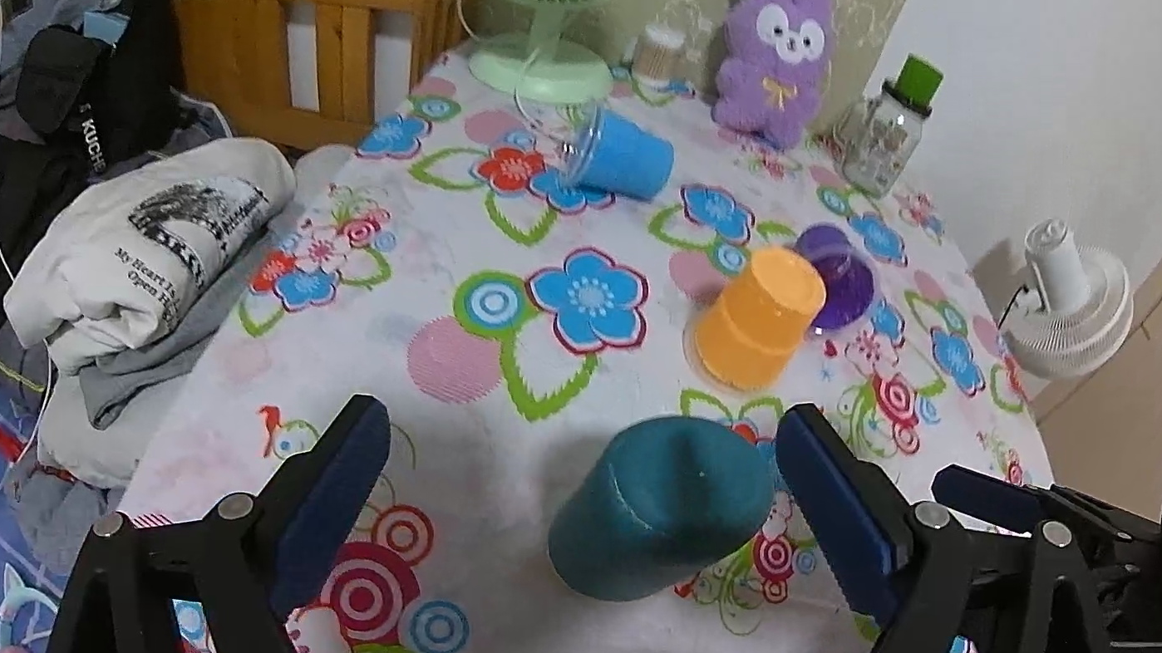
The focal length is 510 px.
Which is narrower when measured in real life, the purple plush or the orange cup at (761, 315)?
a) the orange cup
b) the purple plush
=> a) the orange cup
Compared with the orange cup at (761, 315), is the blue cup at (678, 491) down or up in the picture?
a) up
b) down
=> b) down
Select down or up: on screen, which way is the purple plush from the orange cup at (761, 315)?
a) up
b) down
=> a) up
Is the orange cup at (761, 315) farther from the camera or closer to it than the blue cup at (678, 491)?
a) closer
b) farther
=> b) farther
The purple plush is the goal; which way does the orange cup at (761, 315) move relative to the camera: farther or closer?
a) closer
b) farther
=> b) farther
